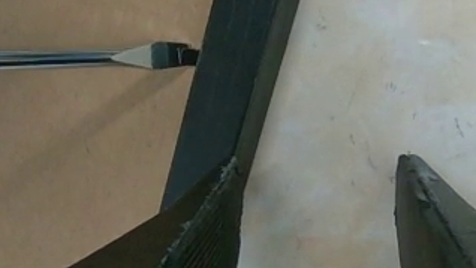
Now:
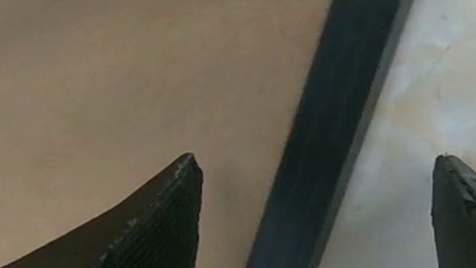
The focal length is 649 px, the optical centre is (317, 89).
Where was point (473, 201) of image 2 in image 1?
on the gripper
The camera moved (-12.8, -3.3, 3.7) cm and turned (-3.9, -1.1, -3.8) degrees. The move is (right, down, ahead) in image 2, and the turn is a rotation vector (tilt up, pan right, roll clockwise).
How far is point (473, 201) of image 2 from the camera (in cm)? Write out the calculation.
Same point in image 1: it moves with the camera, so can't triangulate
Depth ≈ 11.3 cm
